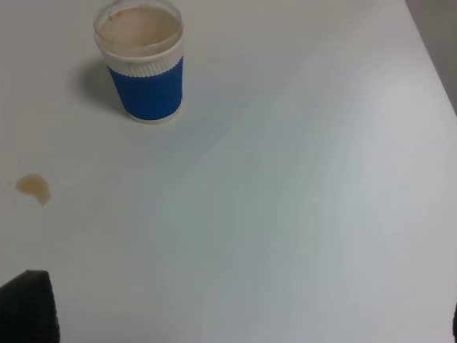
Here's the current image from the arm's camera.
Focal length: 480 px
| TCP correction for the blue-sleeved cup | 0.10 m to the left, 0.04 m up |
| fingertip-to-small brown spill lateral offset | 0.18 m to the left |
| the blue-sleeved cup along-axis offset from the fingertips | 0.36 m |
